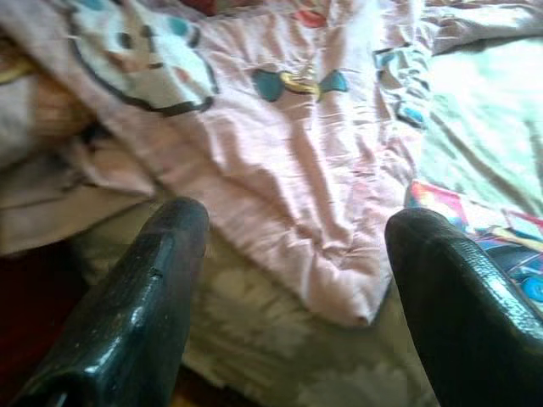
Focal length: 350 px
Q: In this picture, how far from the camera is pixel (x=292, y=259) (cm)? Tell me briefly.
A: The distance between the lens and pixel (x=292, y=259) is 31.9 cm.
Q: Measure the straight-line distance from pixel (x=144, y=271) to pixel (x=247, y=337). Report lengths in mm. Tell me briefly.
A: From pixel (x=144, y=271) to pixel (x=247, y=337) it is 327 mm.
